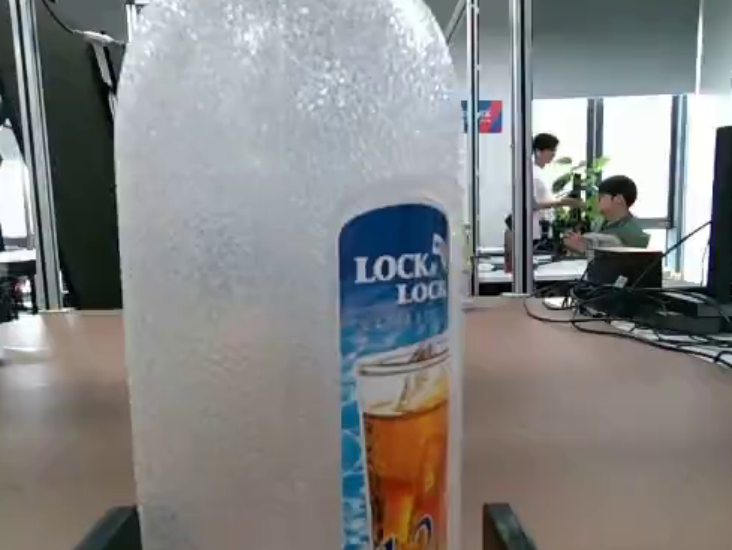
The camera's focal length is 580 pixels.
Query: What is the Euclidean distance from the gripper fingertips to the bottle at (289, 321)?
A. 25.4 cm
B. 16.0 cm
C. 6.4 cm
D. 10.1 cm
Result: C.
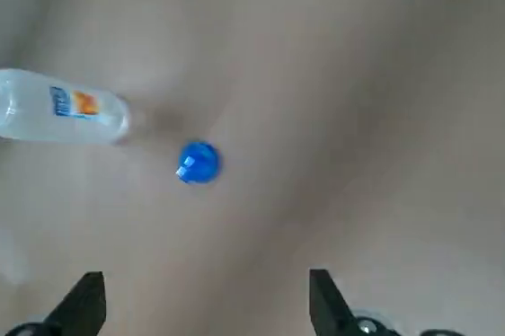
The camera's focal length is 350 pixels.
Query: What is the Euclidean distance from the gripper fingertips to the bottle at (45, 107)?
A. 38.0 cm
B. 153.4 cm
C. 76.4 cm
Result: A.
